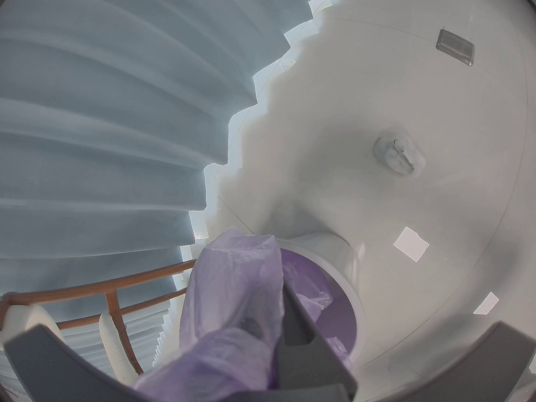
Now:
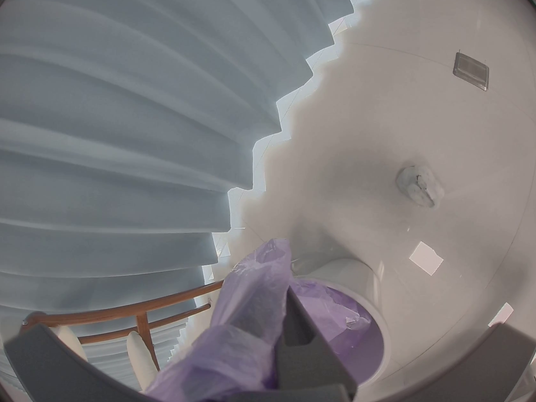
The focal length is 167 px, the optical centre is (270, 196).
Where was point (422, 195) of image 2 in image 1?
[400, 159]
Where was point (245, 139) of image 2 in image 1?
[221, 113]
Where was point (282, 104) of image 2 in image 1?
[259, 78]
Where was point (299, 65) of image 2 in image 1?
[276, 39]
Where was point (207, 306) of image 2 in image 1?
[186, 289]
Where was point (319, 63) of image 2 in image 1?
[298, 38]
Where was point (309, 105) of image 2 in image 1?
[286, 79]
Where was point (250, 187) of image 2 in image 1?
[225, 161]
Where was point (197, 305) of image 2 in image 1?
[177, 288]
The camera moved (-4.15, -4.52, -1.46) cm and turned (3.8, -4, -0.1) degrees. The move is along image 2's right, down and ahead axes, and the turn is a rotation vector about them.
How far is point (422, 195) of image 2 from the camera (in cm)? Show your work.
In image 1: (400, 159)
Lens distortion: too large to triangulate
Depth by eye ≈ 25.9 cm
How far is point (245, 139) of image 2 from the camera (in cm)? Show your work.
In image 1: (221, 113)
Lens distortion: too large to triangulate
Depth by eye ≈ 52.7 cm
